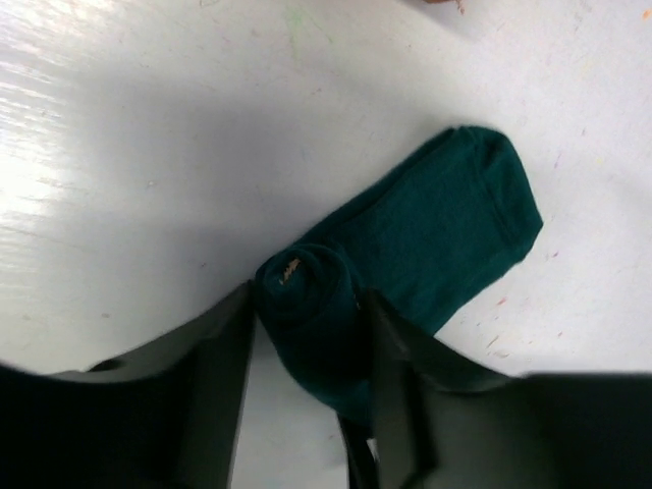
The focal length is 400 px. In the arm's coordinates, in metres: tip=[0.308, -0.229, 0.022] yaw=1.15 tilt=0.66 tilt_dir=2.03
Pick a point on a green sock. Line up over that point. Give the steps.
Green sock: pixel (449, 221)
Spot straight below the gripper: (308, 294)
Gap right in the image ≈ 0.069 m
Gap up in the image ≈ 0.018 m
Image right, in the arm's axes = (cos(yaw), sin(yaw)) = (cos(1.15), sin(1.15)) = (0.408, 0.913)
Image up, in the arm's axes = (-sin(yaw), cos(yaw)) = (-0.913, 0.408)
Move = gap right × image right + gap up × image up = 0.069 × (0.408, 0.913) + 0.018 × (-0.913, 0.408) = (0.012, 0.070) m
Goal = tip + move = (0.308, -0.229) + (0.012, 0.070) = (0.320, -0.159) m
Length of the move = √(0.012² + 0.070²) = 0.071 m
Lined up to begin with (within 0.02 m)? 0.071 ≥ 0.02, so no
